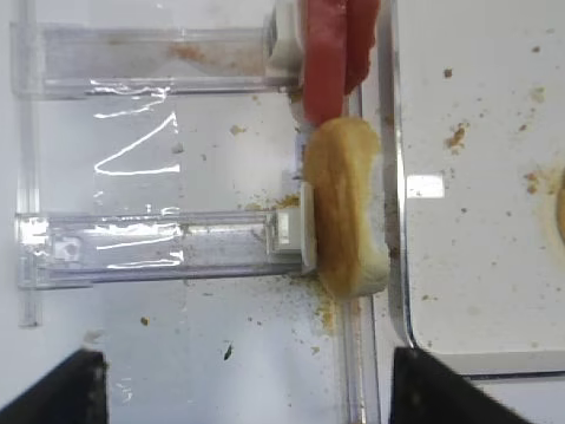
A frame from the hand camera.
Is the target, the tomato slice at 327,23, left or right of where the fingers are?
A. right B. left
A
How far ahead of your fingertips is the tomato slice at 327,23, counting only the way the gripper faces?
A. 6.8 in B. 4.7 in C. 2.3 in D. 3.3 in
A
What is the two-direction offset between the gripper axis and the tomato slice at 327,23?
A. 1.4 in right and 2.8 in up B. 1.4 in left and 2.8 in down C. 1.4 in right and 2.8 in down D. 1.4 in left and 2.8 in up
A
